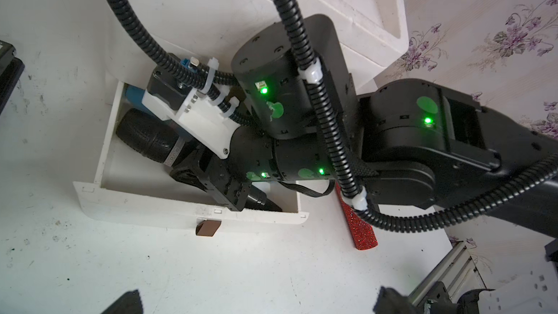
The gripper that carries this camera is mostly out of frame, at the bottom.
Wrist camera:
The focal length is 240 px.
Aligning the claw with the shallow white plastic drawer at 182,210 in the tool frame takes 8.2 cm to the left and 6.5 cm down.
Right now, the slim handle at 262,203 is 21.6 cm from the gripper tips.
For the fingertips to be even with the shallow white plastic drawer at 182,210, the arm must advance 14.1 cm.
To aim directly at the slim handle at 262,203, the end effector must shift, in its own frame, down.
